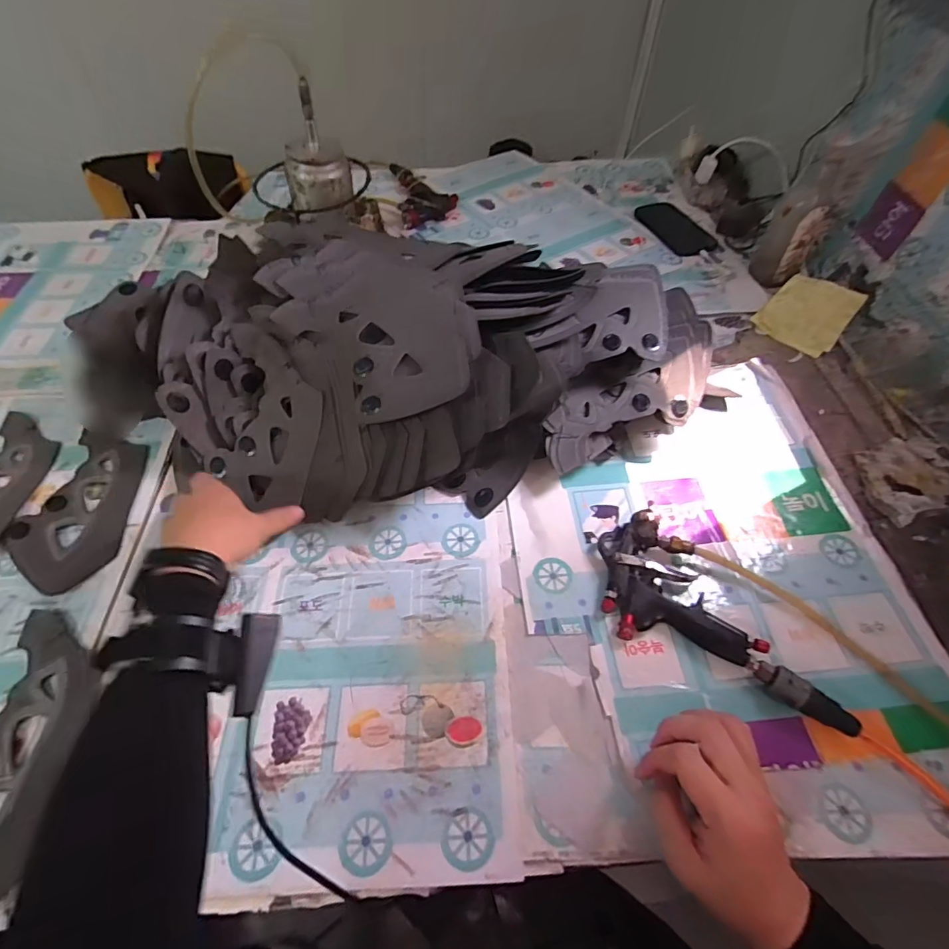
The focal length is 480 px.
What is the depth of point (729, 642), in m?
0.440
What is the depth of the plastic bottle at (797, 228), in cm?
75.3
